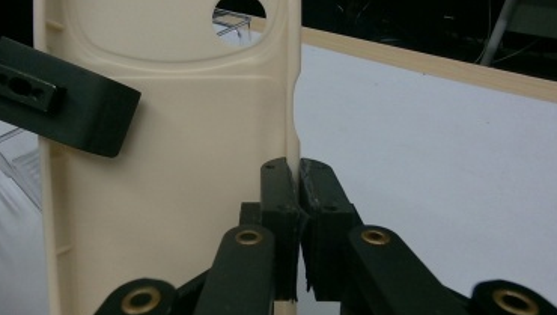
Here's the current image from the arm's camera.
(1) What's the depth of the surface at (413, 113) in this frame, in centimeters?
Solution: Around 32.1 cm
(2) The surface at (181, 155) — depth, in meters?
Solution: Around 0.097 m
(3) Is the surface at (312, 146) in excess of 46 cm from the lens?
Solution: No
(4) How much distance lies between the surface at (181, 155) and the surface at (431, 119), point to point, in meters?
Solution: Around 0.278 m
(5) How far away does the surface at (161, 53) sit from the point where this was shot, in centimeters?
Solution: Around 9.6 cm
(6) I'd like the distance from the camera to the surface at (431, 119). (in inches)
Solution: Around 12.3 in
